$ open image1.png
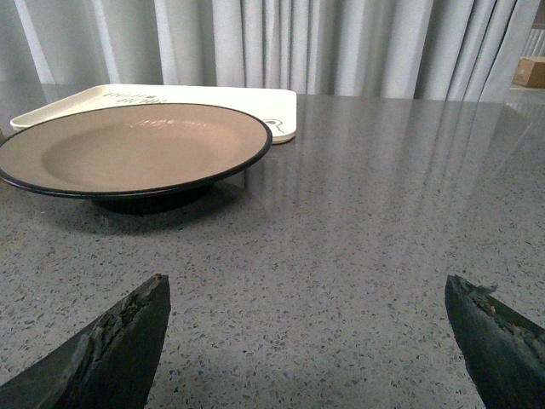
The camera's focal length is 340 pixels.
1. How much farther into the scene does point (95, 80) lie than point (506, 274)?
533 millimetres
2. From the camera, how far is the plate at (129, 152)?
323 millimetres
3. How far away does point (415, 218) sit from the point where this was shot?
278 millimetres
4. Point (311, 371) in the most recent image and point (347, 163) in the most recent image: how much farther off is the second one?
223 millimetres
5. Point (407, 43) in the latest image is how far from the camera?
622 millimetres
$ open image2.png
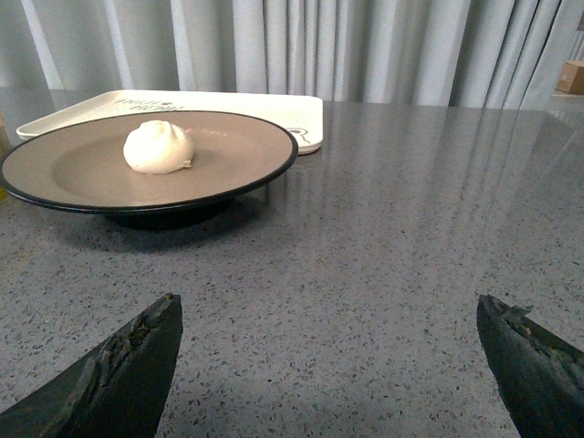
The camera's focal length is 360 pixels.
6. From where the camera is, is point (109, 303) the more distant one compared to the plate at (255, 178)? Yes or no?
no
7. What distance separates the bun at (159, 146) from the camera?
289 millimetres
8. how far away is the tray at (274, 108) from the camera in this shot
597 millimetres
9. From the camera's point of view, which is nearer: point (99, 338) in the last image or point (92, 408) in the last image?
point (92, 408) in the last image
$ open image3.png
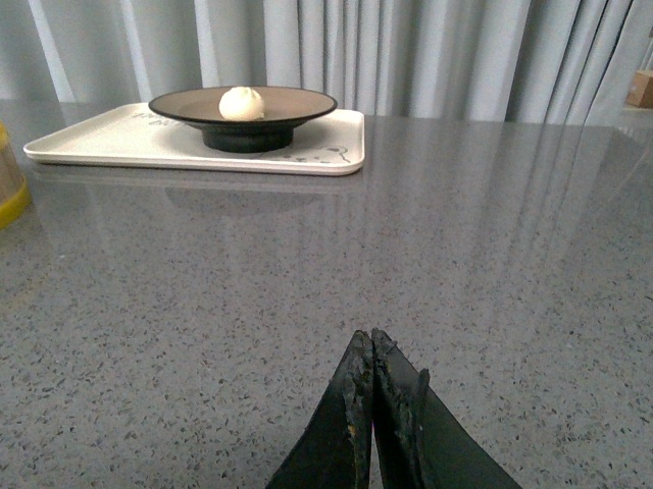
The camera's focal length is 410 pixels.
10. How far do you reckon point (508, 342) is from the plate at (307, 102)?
440 millimetres
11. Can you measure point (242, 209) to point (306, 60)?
404 millimetres
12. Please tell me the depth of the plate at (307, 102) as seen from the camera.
552 millimetres
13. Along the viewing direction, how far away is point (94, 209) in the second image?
199 millimetres
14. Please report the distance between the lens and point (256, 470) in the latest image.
149 millimetres
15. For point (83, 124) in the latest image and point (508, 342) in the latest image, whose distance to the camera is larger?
point (83, 124) in the latest image
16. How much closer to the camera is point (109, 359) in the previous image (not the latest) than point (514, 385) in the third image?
114 millimetres
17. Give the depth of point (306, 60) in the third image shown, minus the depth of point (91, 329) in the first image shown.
570 millimetres
